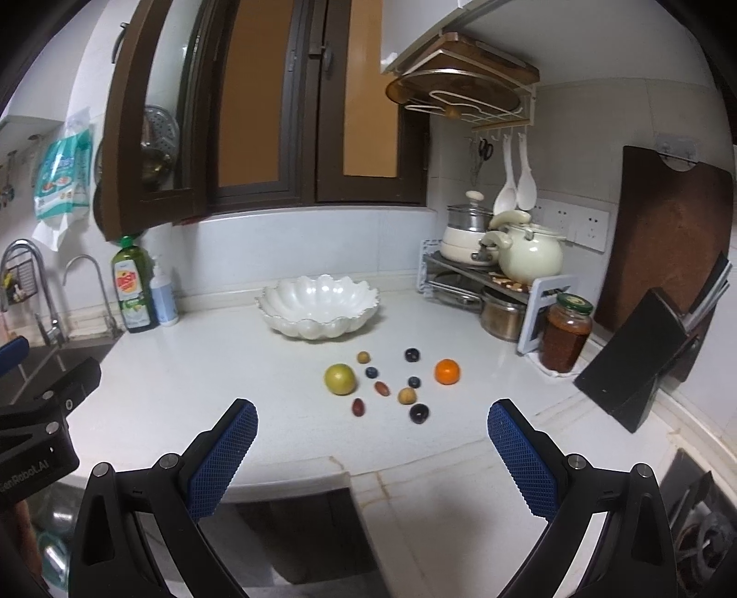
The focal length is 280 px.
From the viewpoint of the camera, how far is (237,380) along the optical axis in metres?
0.445

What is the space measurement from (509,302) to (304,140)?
687 mm

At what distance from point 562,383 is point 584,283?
0.251 m

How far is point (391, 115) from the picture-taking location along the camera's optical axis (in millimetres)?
725

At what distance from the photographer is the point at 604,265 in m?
0.462

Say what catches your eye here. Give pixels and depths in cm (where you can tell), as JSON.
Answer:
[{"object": "sauce jar", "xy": [568, 332], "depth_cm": 44.1}, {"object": "knife block", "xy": [640, 364]}, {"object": "hanging cutting board", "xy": [668, 239]}, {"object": "pot rack", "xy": [488, 276], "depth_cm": 62.1}, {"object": "green apple", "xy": [340, 378], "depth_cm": 42.0}, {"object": "white scalloped bowl", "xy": [319, 307], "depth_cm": 72.3}]

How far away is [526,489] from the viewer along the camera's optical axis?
7.2 centimetres

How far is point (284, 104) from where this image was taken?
0.667 meters

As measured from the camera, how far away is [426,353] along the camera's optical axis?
55.8cm

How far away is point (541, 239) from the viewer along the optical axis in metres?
0.503

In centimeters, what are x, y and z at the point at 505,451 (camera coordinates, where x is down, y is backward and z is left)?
(5.2, -9.1, -5.0)

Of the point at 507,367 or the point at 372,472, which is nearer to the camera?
the point at 372,472

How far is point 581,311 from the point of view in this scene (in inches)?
16.72

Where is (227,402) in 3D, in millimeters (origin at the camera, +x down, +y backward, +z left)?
(137, -394, 231)

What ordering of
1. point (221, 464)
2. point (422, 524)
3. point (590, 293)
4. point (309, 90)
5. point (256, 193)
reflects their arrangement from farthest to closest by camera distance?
point (256, 193)
point (309, 90)
point (590, 293)
point (422, 524)
point (221, 464)

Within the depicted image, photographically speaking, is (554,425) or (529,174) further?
(529,174)

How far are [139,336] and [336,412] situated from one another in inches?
22.60

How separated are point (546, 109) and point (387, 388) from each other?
2.500 feet
